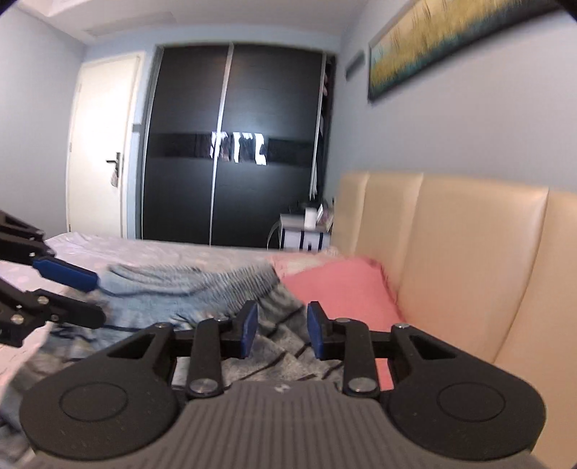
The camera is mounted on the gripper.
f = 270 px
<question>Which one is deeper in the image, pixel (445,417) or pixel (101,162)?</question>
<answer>pixel (101,162)</answer>
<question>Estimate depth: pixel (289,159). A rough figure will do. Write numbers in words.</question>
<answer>two hundred thirty-two centimetres</answer>
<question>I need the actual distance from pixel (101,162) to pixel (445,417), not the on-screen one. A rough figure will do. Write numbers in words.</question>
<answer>two hundred ninety-one centimetres</answer>
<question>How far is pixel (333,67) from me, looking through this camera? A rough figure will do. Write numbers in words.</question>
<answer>two hundred ten centimetres</answer>
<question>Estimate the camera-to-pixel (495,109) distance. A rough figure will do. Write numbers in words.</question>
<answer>forty-six centimetres</answer>
